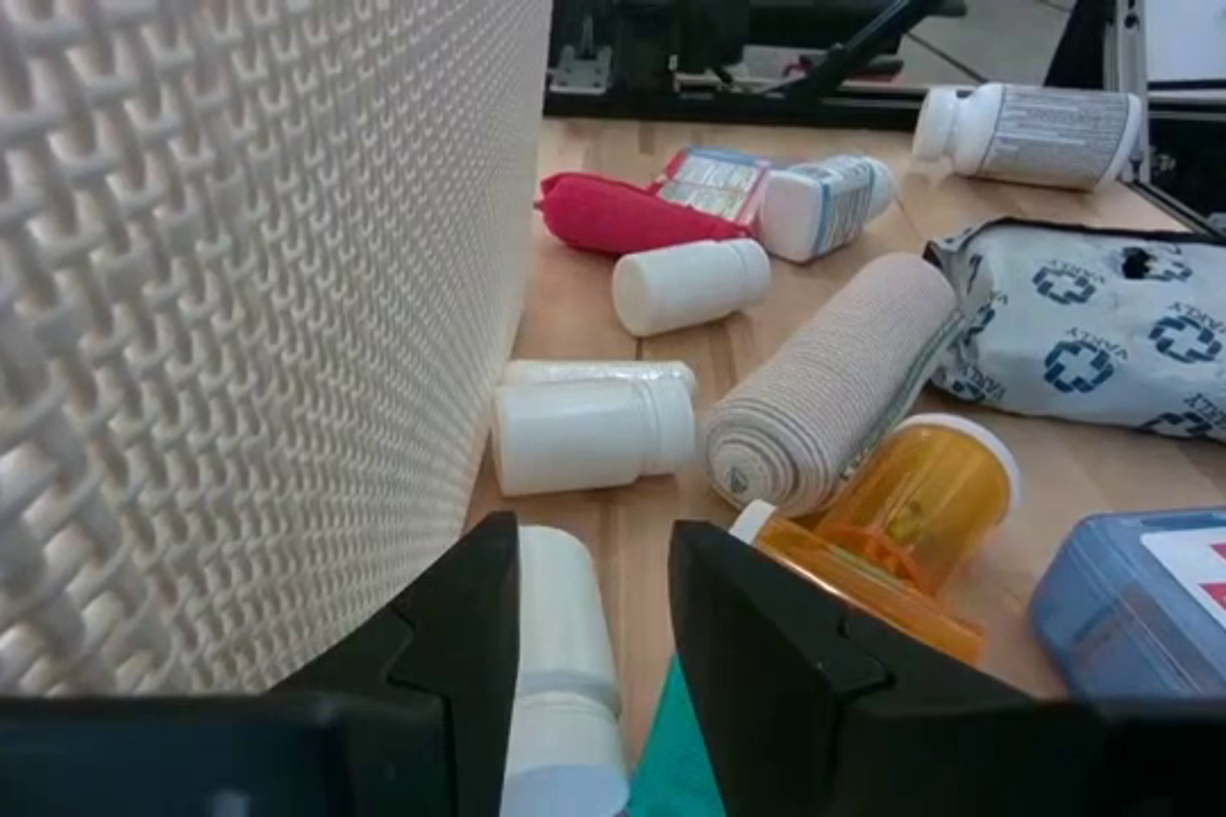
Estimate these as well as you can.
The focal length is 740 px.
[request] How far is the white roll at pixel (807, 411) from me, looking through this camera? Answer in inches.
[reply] It's 9.4 in away.
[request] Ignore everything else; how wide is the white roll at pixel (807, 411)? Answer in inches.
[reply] It's about 1.8 in across.
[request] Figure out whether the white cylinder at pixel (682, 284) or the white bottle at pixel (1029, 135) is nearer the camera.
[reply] Going with the white cylinder.
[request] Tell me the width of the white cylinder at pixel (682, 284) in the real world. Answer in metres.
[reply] 0.037 m or so.
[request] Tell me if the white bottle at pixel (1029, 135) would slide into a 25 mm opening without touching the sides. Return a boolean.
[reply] false
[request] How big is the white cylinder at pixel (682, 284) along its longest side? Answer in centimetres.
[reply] Looks like 7.6 cm.
